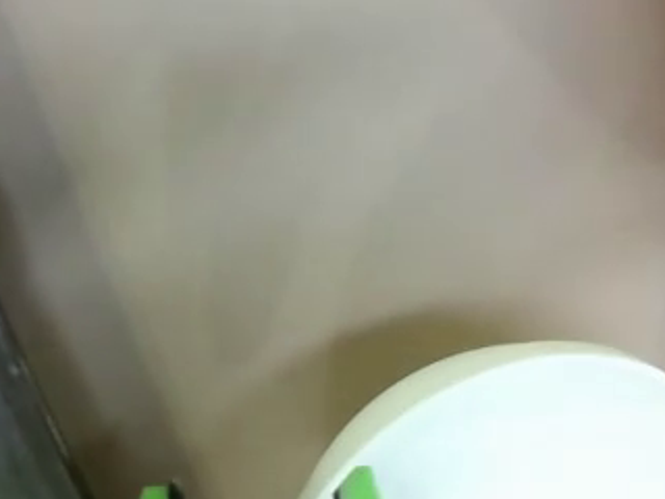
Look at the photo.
Prompt: I want to know how far pixel (229, 63) is from the camera. Report lengths in meters. Just the number.
Response: 0.163

Prompt: Quick one: depth of the white bowl @ (512, 497)? Report lengths in meters. Just the number.
Response: 0.179

Prompt: Need depth of pixel (373, 366) from the camera. Report lengths in meters. Just the number.
Response: 0.191

